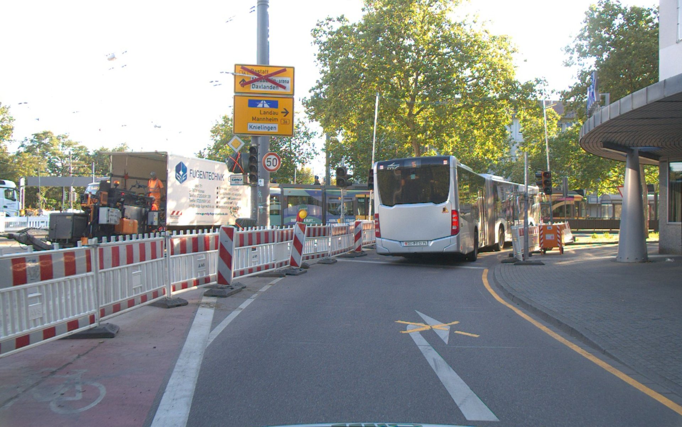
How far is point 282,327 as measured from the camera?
24.8 ft

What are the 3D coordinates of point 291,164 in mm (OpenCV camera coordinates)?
(-7062, -5511, 73760)

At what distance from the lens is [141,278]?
8.00 meters

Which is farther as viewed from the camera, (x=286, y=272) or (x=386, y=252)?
(x=386, y=252)

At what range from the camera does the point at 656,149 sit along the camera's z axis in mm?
17078

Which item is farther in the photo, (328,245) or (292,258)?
(328,245)

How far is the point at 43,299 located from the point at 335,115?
79.3ft

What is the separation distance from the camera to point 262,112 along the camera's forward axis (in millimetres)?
18007

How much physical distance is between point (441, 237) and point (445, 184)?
4.58 ft

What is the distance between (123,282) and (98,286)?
25.5 inches

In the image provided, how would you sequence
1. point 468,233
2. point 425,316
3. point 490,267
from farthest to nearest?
point 490,267
point 468,233
point 425,316

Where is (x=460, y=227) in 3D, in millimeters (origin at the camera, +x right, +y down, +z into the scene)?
(3192, 467, 16019)

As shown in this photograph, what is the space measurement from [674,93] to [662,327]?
12.6 feet

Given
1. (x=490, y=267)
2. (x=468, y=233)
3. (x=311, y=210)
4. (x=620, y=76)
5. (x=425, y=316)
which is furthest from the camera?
(x=311, y=210)

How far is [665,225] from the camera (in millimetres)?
19349

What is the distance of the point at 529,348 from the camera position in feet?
22.1

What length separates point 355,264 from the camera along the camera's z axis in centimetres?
1686

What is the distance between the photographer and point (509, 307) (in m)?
9.72

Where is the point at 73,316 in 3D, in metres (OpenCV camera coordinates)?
(-3.01, 1.12, 6.33)

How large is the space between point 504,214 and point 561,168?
149 ft

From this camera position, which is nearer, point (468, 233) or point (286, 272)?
point (286, 272)

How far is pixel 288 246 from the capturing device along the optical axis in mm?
14125

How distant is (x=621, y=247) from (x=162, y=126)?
43.6 m
